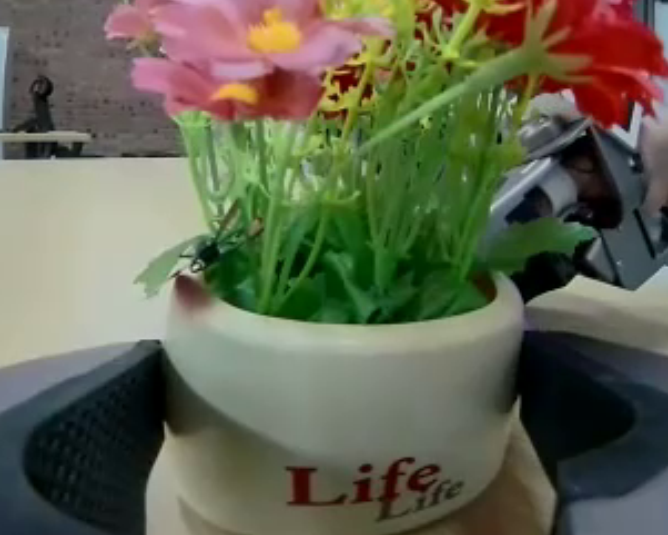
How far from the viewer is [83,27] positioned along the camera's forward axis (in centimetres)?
230.0

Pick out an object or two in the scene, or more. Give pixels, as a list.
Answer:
- cream flower pot (340, 378)

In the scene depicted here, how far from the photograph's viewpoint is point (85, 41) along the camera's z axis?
7.796 ft

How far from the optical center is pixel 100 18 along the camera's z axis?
2.355 metres

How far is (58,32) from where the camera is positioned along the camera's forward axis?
218.0 centimetres
